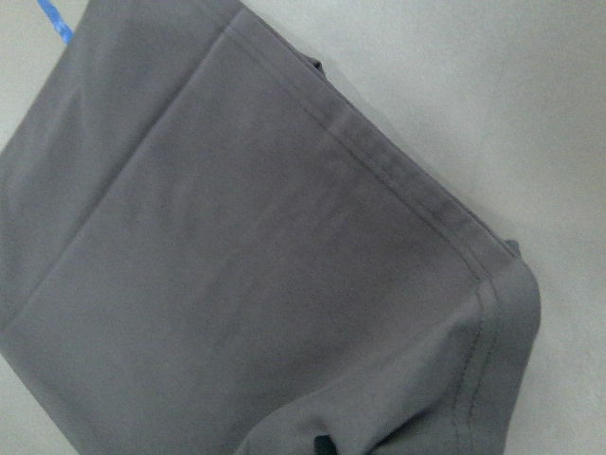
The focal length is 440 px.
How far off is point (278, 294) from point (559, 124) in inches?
7.80

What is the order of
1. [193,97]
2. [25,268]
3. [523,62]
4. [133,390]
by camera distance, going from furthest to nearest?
[25,268], [133,390], [193,97], [523,62]

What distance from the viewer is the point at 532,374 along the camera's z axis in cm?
25.6

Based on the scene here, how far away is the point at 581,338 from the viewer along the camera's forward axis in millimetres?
248

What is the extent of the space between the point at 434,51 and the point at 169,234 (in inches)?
8.50

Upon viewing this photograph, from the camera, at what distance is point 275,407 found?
302mm

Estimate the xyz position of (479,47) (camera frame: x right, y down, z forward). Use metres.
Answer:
(0.103, -0.104, 0.256)

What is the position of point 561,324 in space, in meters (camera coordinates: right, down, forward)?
(0.147, 0.056, 0.251)

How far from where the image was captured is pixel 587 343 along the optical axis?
24.7 centimetres

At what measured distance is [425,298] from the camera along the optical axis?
0.877 ft

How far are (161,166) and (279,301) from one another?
13.0cm

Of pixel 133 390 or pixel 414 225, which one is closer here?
pixel 414 225

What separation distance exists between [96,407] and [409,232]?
0.282m

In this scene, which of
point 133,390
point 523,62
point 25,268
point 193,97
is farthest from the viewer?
point 25,268

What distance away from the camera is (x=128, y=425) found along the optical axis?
1.116 feet

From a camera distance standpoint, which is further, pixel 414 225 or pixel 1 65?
pixel 1 65

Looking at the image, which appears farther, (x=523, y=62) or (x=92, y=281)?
(x=92, y=281)

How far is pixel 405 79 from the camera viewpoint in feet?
0.880

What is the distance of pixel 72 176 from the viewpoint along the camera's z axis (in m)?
0.342

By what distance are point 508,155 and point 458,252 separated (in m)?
0.063

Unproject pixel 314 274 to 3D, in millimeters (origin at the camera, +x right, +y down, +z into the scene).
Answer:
(7, 32, 290)

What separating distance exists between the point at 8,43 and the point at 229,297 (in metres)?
0.278

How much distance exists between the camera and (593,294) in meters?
0.245
